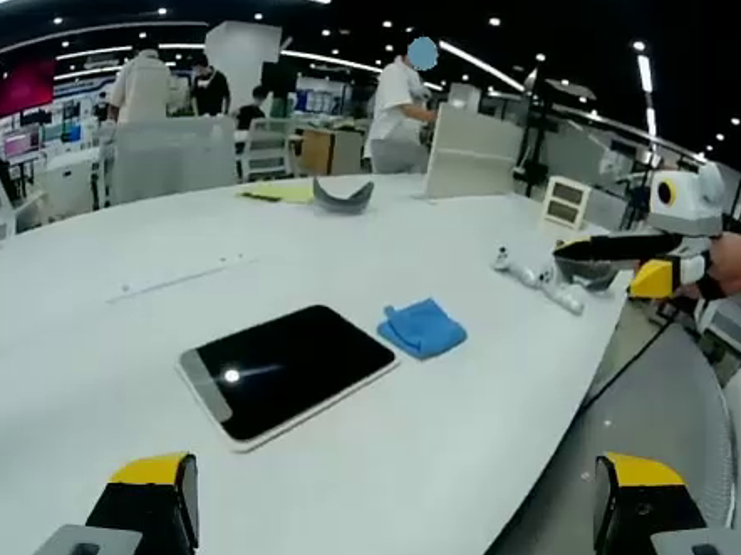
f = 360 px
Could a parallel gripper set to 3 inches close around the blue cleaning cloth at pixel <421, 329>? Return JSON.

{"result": false}

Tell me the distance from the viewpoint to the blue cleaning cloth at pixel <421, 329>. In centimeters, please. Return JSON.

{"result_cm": 49.3}

